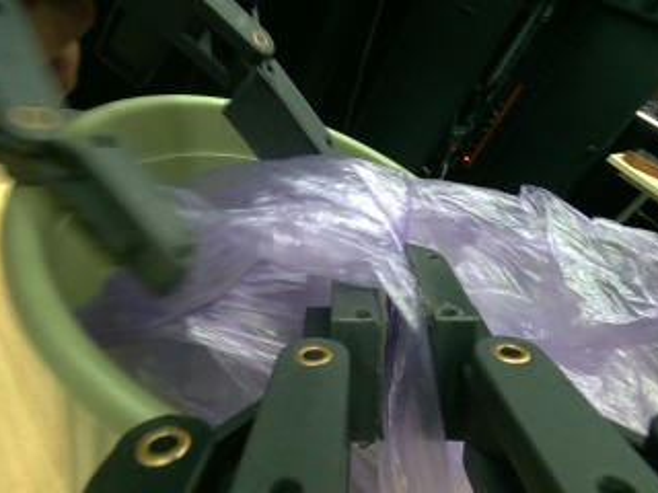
the point at (486, 33) z-depth (millimetres) = 1358
the point at (420, 29) distance from the point at (422, 352) (millimetres) = 1620
the point at (173, 161) camera depth (millimetres) = 237
the point at (206, 315) distance from viewpoint (millimetres) = 107
estimated depth of the point at (414, 66) (millimetres) = 1535
range the point at (284, 407) to the point at (486, 33) (millimetres) = 1548
relative depth the point at (422, 352) wrt the point at (284, 407) (millimetres) = 22
Euclidean distance the point at (206, 315) to the point at (414, 66) (millimetres) = 1599
